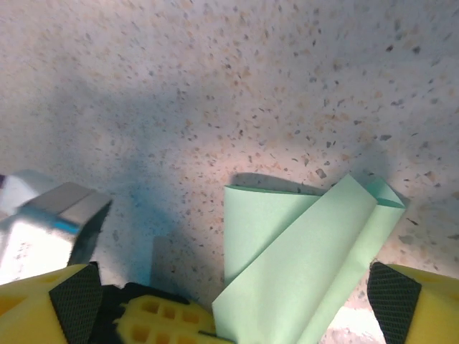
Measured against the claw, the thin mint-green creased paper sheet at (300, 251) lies right.
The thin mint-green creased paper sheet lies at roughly 117 mm from the camera.
